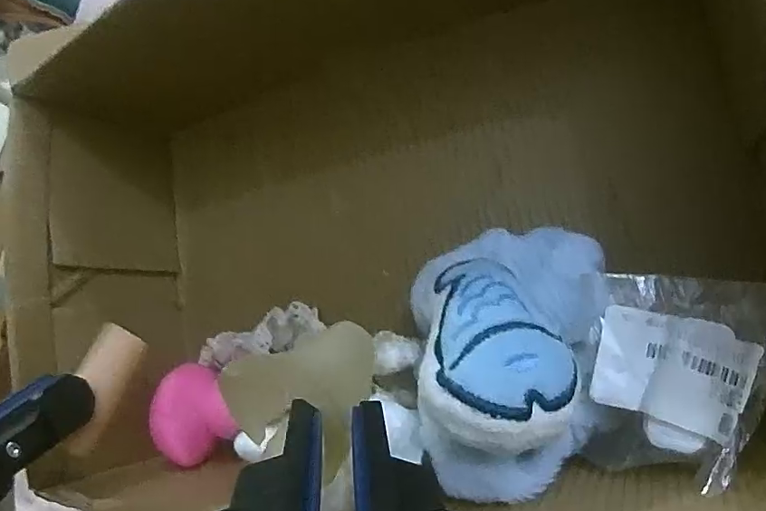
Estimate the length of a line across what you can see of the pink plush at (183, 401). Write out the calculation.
Real size ≈ 4.3 cm
Edge pixels: (173, 369), (204, 462)
Size in pixels = sqrt((204 - 173)^2 + (462 - 369)^2) = 98 px
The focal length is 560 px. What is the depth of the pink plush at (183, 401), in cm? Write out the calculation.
Depth = focal length * real size / size in pixels = 560 * 4.3 / 98 = 24.6 cm
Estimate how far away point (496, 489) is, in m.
0.143
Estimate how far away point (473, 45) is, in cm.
20.8
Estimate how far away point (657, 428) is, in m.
0.135
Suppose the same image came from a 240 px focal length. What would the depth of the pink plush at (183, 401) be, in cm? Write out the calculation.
Depth = focal length * real size / size in pixels = 240 * 4.3 / 98 = 10.5 cm
